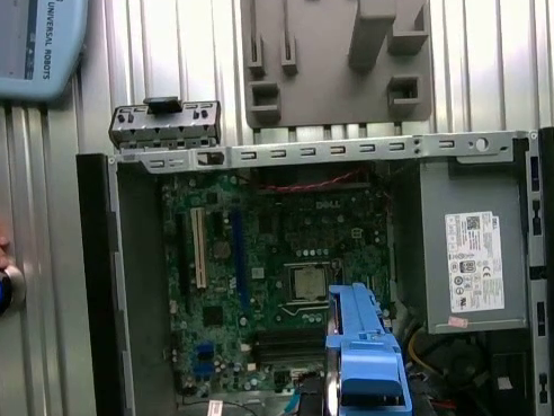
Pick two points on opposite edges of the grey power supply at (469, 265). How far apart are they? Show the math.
Actual size: about 13.1 cm
Opposite edges: (465, 163), (473, 330)
Size in pixels = sqrt((473 - 465)^2 + (330 - 163)^2) = 167 px
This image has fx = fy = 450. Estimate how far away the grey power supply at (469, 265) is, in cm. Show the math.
Distance from the camera = focal length * actual size / size in pixels = 450 * 13.1 / 167 = 35.3 cm
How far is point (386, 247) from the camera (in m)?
0.490
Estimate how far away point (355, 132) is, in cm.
50.1
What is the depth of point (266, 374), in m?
0.489
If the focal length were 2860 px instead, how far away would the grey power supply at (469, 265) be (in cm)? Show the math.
Distance from the camera = focal length * actual size / size in pixels = 2860 * 13.1 / 167 = 224.3 cm
